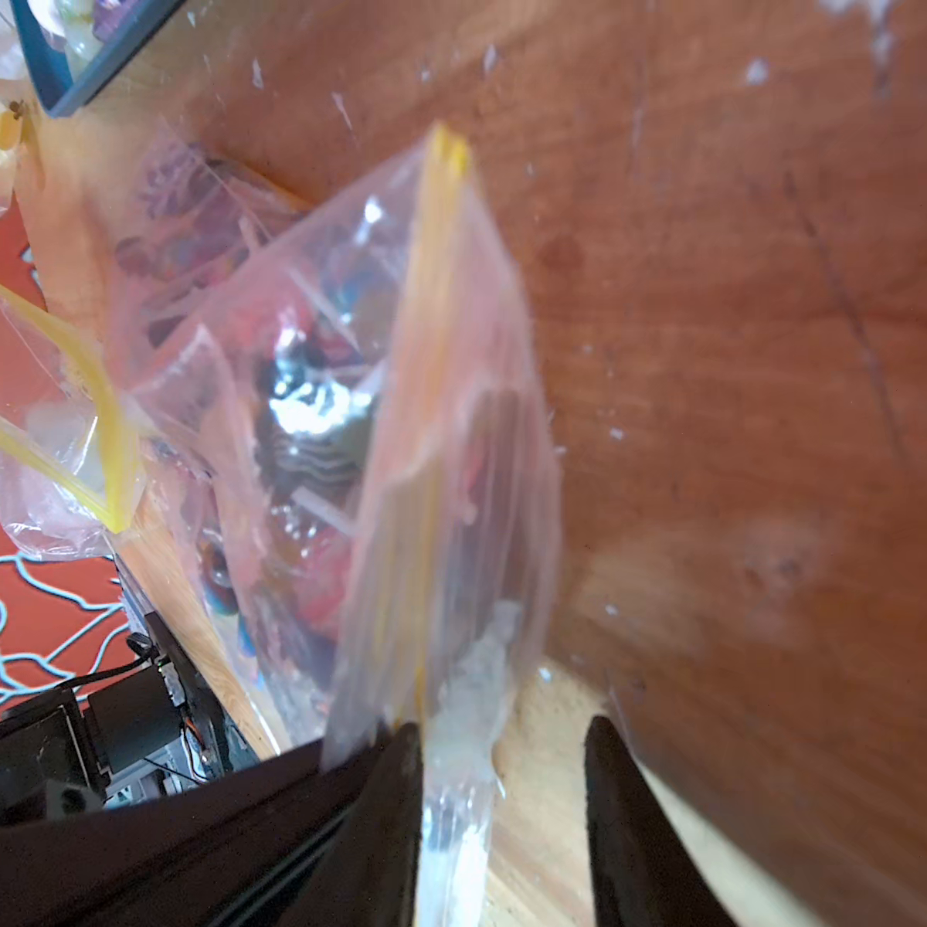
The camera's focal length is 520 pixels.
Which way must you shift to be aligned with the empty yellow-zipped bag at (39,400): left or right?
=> Left
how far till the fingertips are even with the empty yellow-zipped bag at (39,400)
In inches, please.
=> About 8.3 inches
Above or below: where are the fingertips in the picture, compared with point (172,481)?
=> Below
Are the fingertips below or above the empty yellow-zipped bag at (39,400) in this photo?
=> Below
